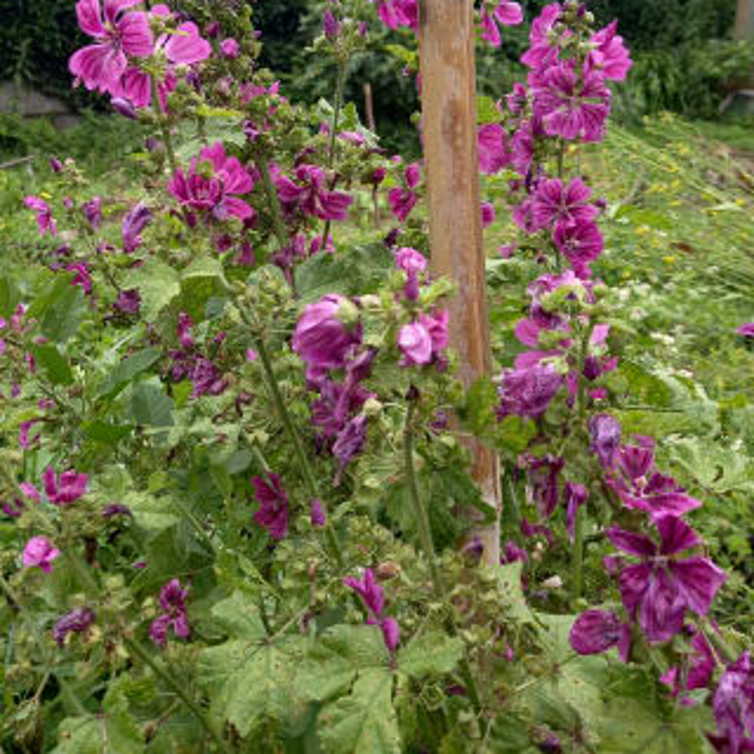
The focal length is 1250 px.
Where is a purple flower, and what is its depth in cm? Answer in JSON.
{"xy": [663, 576], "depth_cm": 83.4}
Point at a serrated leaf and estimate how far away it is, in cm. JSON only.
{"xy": [255, 682], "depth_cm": 93.0}
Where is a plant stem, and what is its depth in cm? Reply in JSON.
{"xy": [295, 439], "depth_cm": 97.7}
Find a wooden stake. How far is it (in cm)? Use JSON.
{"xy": [446, 55], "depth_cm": 104.0}
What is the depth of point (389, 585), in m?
0.911
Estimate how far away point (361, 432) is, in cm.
87.6
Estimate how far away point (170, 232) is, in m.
1.009
